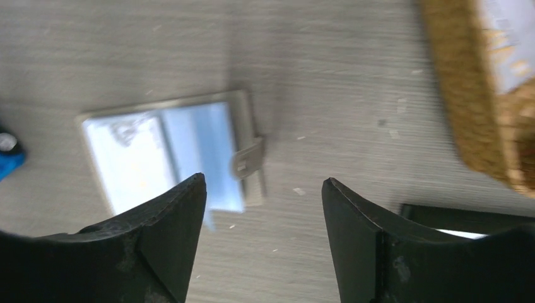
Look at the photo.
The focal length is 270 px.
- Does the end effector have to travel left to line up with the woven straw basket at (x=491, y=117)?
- no
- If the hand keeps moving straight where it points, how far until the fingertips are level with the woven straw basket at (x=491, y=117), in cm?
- 3.9 centimetres from the fingertips.
